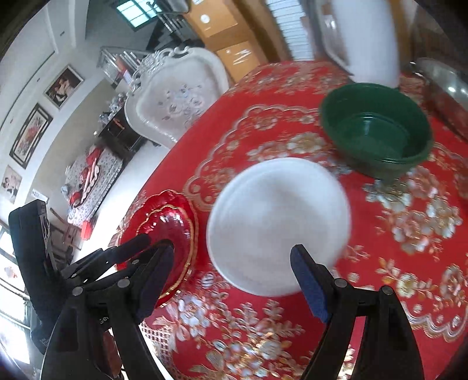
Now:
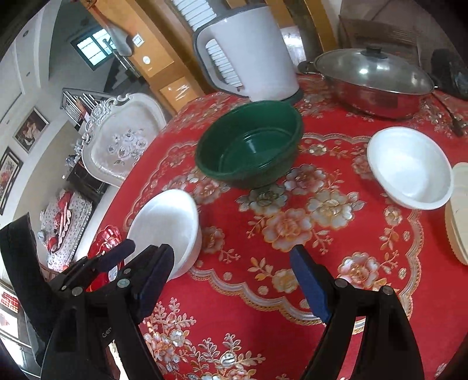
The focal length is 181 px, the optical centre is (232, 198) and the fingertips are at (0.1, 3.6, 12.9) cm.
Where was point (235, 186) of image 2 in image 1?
[357, 170]
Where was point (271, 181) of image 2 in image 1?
[394, 176]
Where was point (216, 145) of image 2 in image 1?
[332, 114]
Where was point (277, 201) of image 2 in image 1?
[402, 198]
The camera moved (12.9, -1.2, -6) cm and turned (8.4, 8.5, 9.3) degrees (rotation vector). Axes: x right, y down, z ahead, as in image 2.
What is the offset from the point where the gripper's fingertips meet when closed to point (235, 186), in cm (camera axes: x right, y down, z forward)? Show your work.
Same point in image 1: (357, 170)
Lens distortion: too large to triangulate
Depth ≈ 26.7 cm
Right of the camera ≈ 0.6 cm
Down from the camera ≈ -1.8 cm
Offset = (right, down, depth) - fingertips = (0.6, -1.8, 26.7) - (0.1, 3.6, 12.9) = (0.5, -5.4, 13.8) cm
Is that point where the fingertips would close? no
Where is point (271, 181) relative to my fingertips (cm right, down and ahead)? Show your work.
Same point in image 1: (394, 176)
Lens distortion: too large to triangulate
Depth ≈ 25.0 cm
Right of the camera ≈ 5.6 cm
Down from the camera ≈ -2.4 cm
Offset = (right, down, depth) - fingertips = (5.6, -2.4, 25.0) - (0.1, 3.6, 12.9) = (5.5, -6.0, 12.1) cm
Is that point where the fingertips would close? no
